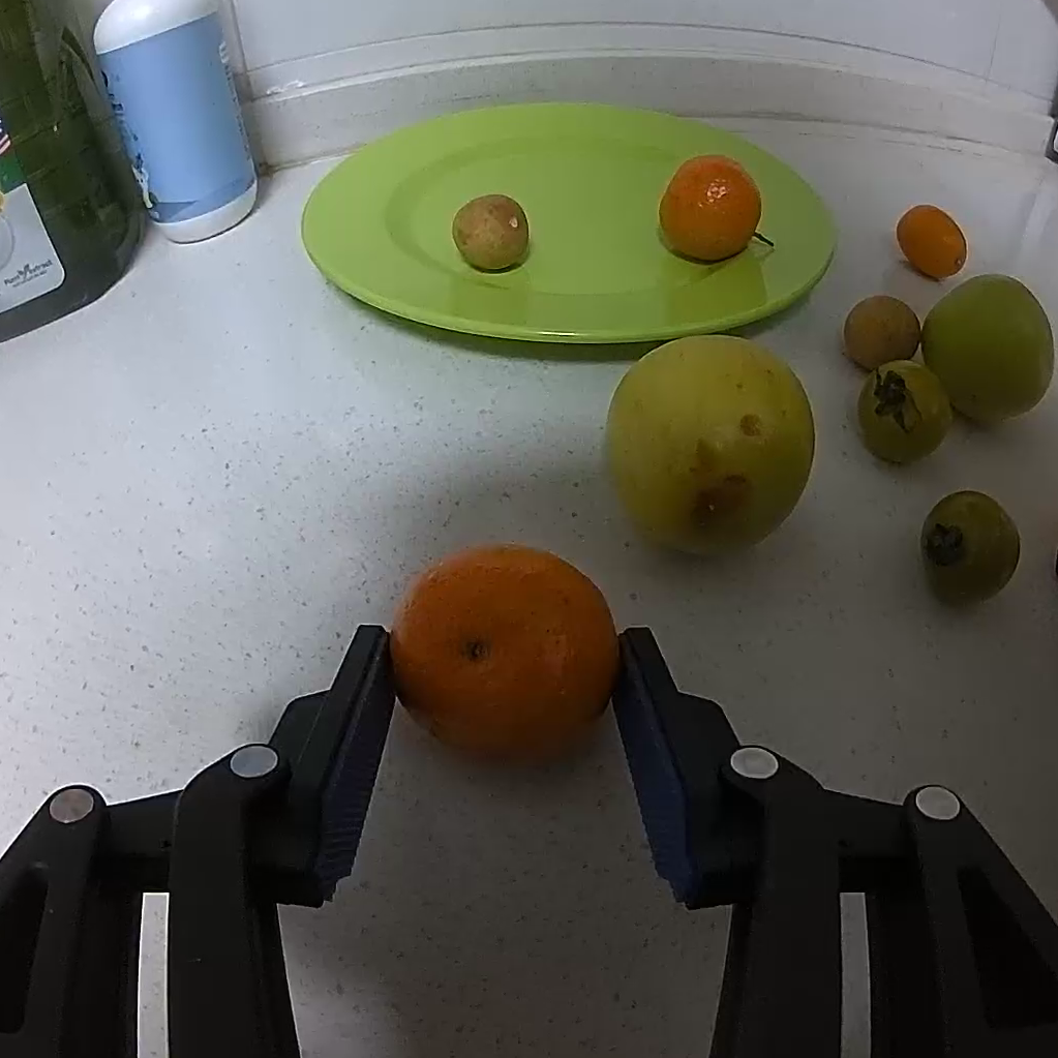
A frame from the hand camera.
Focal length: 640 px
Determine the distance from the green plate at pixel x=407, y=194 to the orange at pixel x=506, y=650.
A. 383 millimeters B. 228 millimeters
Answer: B
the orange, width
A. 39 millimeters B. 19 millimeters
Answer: A
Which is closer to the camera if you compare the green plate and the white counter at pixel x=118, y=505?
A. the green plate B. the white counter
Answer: B
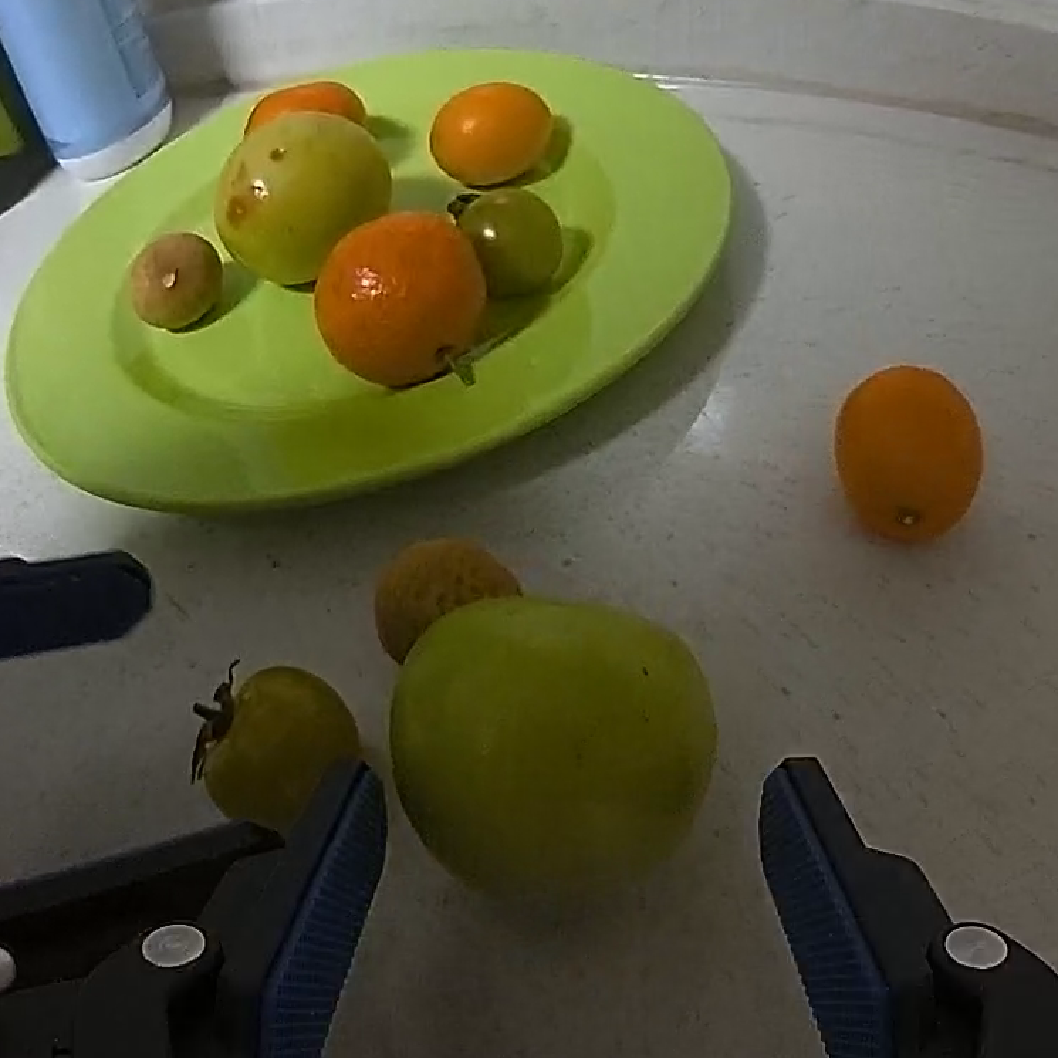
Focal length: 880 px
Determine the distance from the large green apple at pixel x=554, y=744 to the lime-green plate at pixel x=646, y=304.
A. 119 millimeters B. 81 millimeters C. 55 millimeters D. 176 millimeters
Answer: A
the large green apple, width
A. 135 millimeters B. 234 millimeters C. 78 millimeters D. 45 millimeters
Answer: D
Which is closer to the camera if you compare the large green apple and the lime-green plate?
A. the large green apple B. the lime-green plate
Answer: A
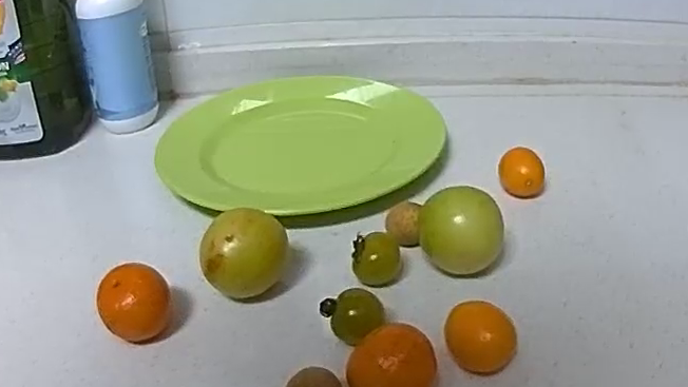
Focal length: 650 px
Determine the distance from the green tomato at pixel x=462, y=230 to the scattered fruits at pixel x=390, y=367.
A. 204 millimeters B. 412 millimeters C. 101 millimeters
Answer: C
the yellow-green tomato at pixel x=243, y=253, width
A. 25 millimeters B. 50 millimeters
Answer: B
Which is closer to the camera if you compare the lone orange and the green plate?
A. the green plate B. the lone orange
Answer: B
